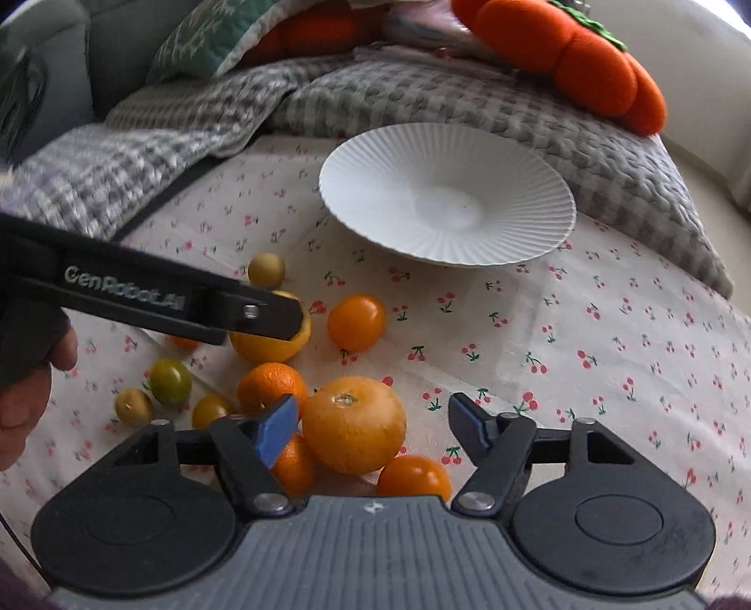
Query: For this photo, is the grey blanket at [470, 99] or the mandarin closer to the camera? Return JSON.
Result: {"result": "mandarin"}
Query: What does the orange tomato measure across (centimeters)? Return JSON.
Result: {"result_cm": 3.8}
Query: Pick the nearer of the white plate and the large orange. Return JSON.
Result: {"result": "large orange"}
